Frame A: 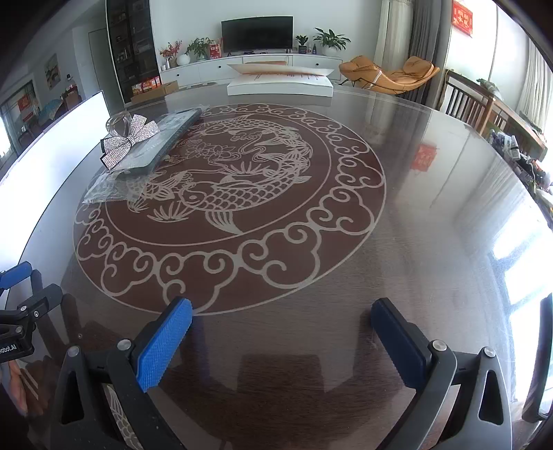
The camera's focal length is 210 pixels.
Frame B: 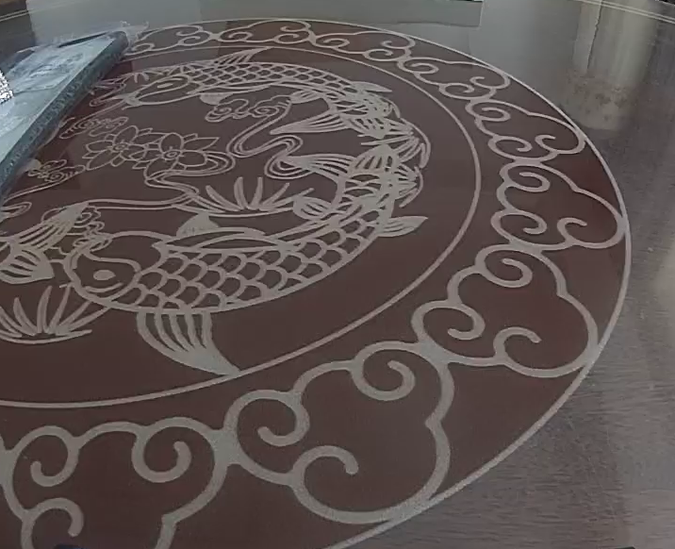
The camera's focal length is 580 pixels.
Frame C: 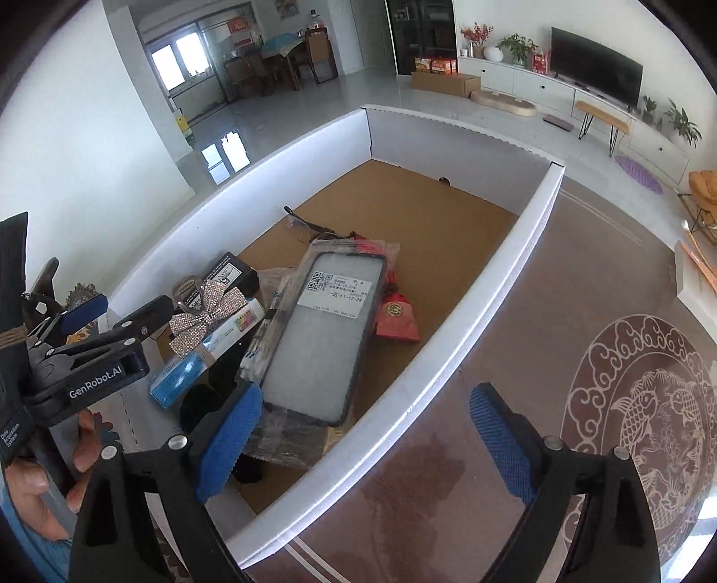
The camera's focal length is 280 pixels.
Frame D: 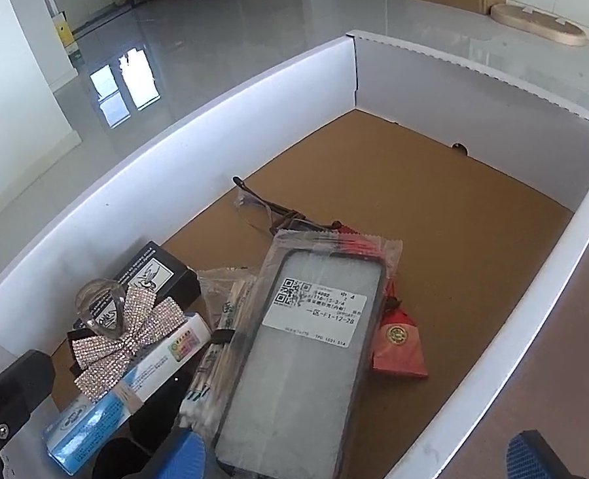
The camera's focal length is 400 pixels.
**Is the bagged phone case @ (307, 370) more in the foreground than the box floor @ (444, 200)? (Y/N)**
Y

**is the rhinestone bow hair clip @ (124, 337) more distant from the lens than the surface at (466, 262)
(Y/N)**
N

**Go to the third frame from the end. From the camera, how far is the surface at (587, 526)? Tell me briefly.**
Somewhere near 4.4 in.

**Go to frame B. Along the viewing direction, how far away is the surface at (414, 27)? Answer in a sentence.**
It's about 13.0 in away.

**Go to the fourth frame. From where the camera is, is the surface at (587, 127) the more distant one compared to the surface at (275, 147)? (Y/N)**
N

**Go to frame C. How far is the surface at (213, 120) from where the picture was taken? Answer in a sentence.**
The depth is 115.2 in.

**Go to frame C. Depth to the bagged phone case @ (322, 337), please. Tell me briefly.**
Depth: 8.8 in.

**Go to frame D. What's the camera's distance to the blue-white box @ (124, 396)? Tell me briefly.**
Estimated at 9.1 in.

